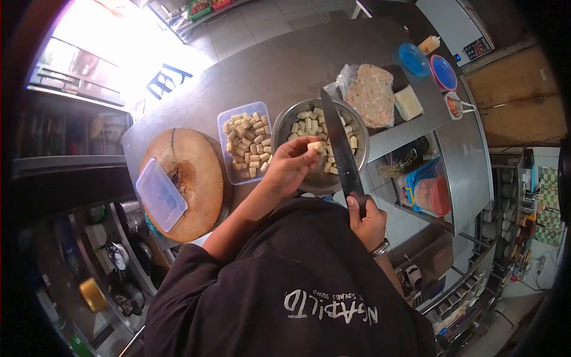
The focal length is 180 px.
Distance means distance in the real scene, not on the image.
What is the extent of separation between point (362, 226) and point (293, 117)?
0.386 metres

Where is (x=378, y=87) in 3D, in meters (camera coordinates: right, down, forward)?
(0.298, -0.318, 0.526)

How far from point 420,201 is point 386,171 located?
409 mm

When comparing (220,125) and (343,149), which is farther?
(220,125)

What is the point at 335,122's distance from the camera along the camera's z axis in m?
0.262

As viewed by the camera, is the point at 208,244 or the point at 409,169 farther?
the point at 409,169

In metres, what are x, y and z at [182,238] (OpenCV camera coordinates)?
(-0.379, 0.202, 0.524)

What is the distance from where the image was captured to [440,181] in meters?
0.870

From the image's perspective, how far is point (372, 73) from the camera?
525 mm

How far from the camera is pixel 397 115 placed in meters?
0.564

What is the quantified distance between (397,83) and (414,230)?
1403mm

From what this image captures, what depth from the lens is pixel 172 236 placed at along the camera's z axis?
0.522 metres

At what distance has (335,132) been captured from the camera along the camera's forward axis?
276 millimetres

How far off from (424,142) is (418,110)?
69.9 centimetres

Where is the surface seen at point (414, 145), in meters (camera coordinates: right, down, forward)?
(0.839, -0.237, 1.044)

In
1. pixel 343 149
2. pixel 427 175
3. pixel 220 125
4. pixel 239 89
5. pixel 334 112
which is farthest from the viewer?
pixel 427 175

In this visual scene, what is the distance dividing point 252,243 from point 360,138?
419 mm

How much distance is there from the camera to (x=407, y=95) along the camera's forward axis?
51.6 cm

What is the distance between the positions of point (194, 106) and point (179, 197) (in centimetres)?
33.5

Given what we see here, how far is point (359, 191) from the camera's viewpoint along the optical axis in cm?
33.4

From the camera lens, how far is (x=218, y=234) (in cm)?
37.0

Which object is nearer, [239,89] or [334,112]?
[334,112]

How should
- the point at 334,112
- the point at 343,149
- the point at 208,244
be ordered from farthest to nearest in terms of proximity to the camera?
the point at 208,244
the point at 343,149
the point at 334,112
